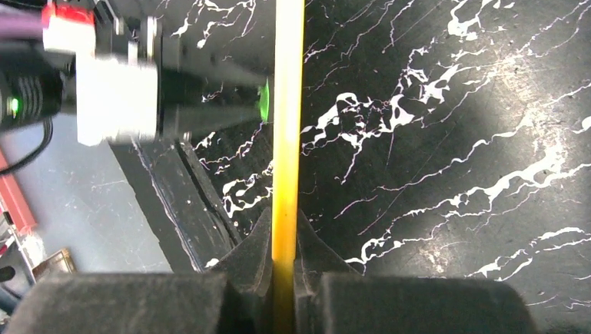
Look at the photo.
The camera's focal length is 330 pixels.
Of the spot at pixel (167, 186) and the spot at pixel (54, 218), the one with the larger depth is the spot at pixel (54, 218).
In this image, the depth of the spot at pixel (519, 211) is roughly 27.4 centimetres.
Checking the spot at pixel (532, 45) against the spot at pixel (396, 22), the one with less depth is the spot at pixel (532, 45).
